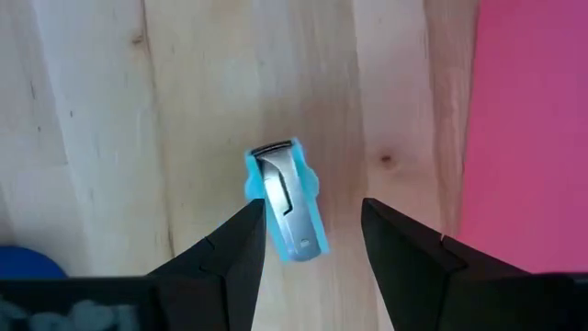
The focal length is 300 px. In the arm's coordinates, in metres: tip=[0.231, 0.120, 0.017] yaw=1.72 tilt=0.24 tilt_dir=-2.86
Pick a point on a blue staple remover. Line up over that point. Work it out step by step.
Blue staple remover: at (284, 202)
Going straight down, the gripper lands at: (318, 202)
Offset right in the picture ≈ -0.015 m
Offset up in the picture ≈ 0.000 m
Picture right, in the arm's axes = (cos(yaw), sin(yaw)) = (cos(1.72), sin(1.72)) = (-0.149, 0.989)
Picture up, in the arm's axes = (-sin(yaw), cos(yaw)) = (-0.989, -0.149)
Move = offset right · picture right + offset up · picture up = -0.015 · (-0.149, 0.989) + 0.000 · (-0.989, -0.149) = (0.002, -0.015) m
Target = tip + move = (0.231, 0.120) + (0.002, -0.015) = (0.233, 0.105) m
Distance to move = √(0.002² + (-0.015)²) = 0.015 m
Lined up before the move (within 0.02 m)? 0.015 < 0.02, so yes
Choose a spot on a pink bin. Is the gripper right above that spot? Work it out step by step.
Pink bin: at (528, 138)
Going straight down, the gripper lands at: (318, 202)
Offset right in the picture ≈ 0.098 m
Offset up in the picture ≈ 0.027 m
Picture right, in the arm's axes = (cos(yaw), sin(yaw)) = (cos(1.72), sin(1.72)) = (-0.149, 0.989)
Picture up, in the arm's axes = (-sin(yaw), cos(yaw)) = (-0.989, -0.149)
Move = offset right · picture right + offset up · picture up = 0.098 · (-0.149, 0.989) + 0.027 · (-0.989, -0.149) = (-0.041, 0.093) m
Target = tip + move = (0.231, 0.120) + (-0.041, 0.093) = (0.190, 0.213) m
Distance to move = √((-0.041)² + 0.093²) = 0.102 m
Lined up (within 0.02 m)? 0.102 ≥ 0.02, so no
